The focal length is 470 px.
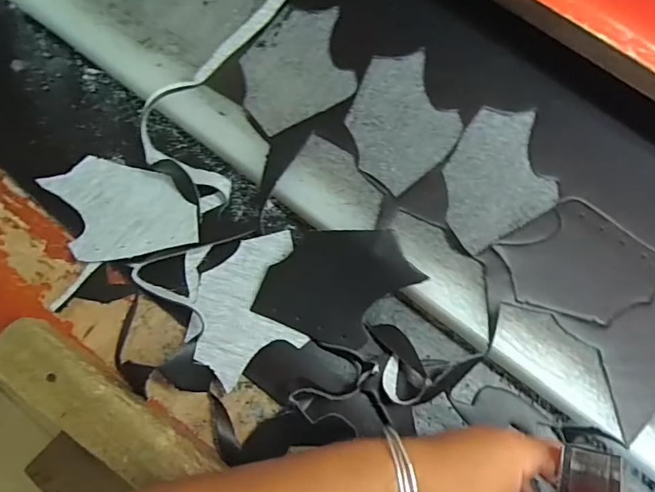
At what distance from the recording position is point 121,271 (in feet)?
1.288

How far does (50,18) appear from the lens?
45.5 centimetres

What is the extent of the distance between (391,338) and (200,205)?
0.210m

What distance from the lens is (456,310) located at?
0.375m

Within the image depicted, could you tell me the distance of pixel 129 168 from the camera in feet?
1.454

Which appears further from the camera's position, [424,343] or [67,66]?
[67,66]

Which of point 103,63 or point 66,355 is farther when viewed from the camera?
point 103,63

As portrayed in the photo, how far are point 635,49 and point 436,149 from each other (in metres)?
0.172

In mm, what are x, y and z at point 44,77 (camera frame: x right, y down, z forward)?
(-270, -160, 459)

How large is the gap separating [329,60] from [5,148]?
1.039 ft

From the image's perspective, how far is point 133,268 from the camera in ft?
1.251

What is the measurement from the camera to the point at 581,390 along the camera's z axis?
0.360m

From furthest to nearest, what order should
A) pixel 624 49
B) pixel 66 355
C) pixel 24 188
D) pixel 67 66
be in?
pixel 67 66 → pixel 24 188 → pixel 624 49 → pixel 66 355

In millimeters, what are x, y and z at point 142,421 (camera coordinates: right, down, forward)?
(-128, 122, 324)

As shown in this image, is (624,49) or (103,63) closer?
(624,49)

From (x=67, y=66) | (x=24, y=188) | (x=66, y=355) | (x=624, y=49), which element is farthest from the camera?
(x=67, y=66)

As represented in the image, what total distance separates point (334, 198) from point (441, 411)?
19.9 cm

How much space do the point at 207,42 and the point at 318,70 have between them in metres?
0.107

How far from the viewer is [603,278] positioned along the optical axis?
15.14 inches

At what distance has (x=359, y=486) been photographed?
0.262 metres

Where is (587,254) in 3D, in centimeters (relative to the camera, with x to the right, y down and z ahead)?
(22.2, 0.7, 39.0)

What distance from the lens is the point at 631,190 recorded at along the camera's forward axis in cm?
41.0

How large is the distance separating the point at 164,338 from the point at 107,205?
132mm
